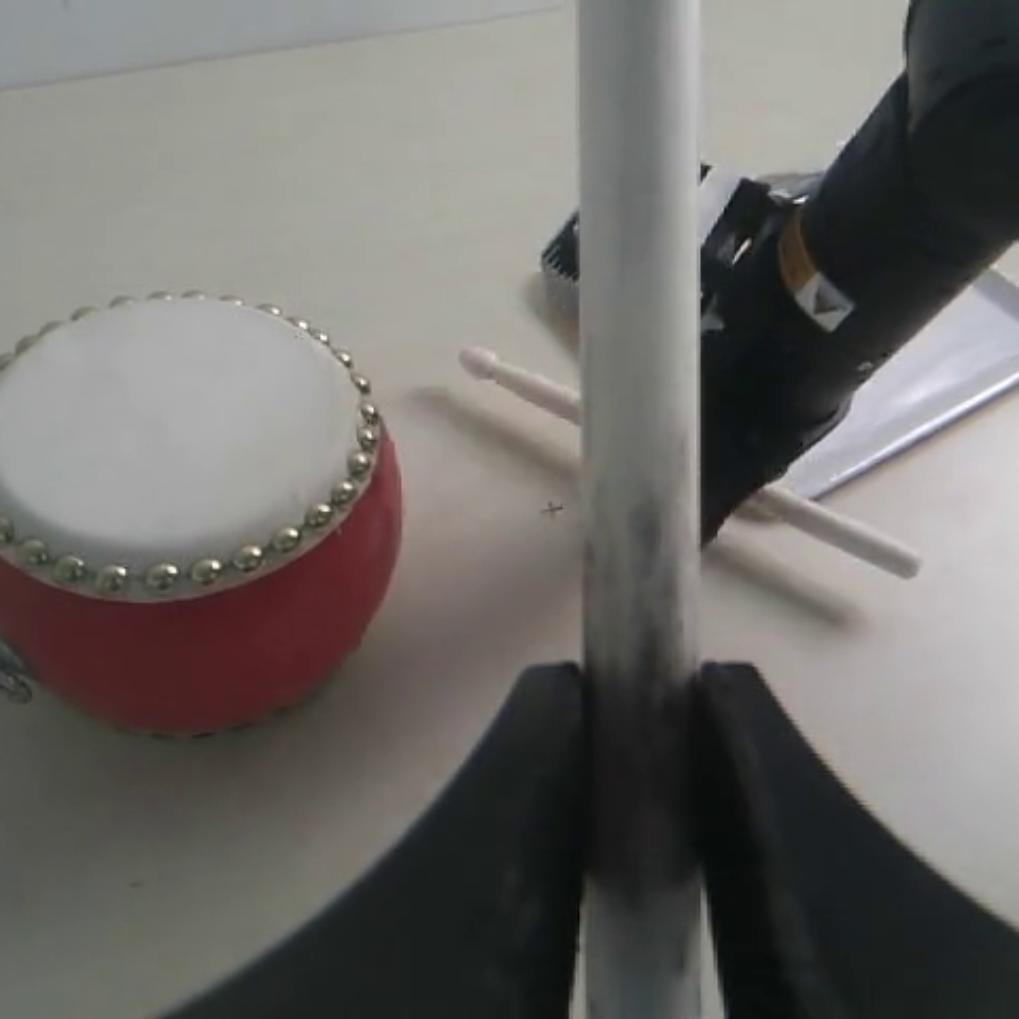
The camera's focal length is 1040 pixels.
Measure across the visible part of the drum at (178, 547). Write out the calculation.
True size ≈ 14.3 cm
Edge pixels: (178, 298), (178, 733)
Size in the image = 733 - 298 = 435 px
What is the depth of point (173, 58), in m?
0.63
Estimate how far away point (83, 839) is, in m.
0.34
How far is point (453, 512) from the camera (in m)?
0.45
